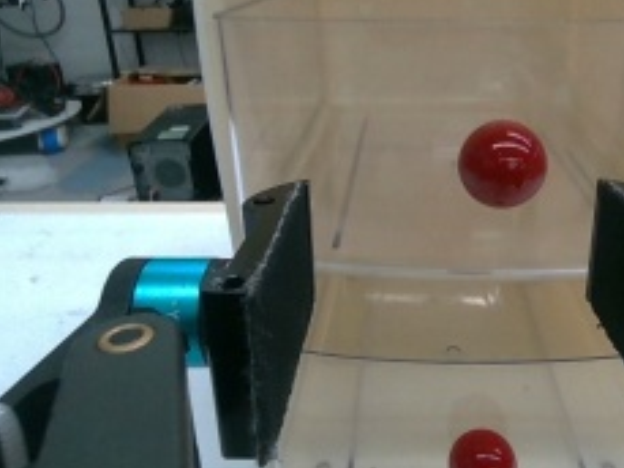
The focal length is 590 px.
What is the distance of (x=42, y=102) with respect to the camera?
2424 millimetres

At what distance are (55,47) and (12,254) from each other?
2.516 metres

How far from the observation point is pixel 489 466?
13.8cm

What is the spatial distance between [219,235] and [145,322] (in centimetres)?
32.0

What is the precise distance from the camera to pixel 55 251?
0.385m

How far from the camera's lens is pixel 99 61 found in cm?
263.7

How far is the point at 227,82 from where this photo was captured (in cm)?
12.9

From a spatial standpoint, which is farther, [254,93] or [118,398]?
[254,93]

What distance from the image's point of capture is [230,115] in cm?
13.3

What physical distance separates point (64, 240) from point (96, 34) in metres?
2.470

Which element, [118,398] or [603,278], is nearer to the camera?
[118,398]

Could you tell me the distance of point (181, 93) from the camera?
2.251 meters

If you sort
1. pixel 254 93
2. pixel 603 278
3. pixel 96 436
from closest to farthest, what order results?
pixel 96 436
pixel 603 278
pixel 254 93

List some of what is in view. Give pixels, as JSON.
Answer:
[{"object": "red knob", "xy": [502, 164]}]

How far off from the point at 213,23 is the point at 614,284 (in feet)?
0.303

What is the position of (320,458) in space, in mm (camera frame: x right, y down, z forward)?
(3, 71, 192)

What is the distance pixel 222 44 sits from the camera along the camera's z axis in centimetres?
12.5

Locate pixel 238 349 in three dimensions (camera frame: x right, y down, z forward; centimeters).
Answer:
(-0.8, 1.4, 7.2)
